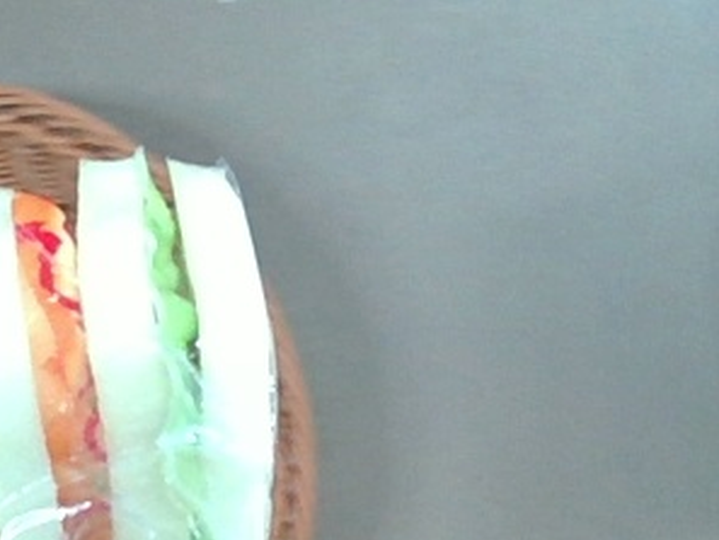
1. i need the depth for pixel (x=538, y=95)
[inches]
15.7
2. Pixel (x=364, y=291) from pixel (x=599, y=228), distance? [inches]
3.9
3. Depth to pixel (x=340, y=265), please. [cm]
39.7
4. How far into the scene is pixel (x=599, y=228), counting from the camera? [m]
0.405
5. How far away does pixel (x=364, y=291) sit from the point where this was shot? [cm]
39.9
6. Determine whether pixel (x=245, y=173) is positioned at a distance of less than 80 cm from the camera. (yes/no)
Yes.
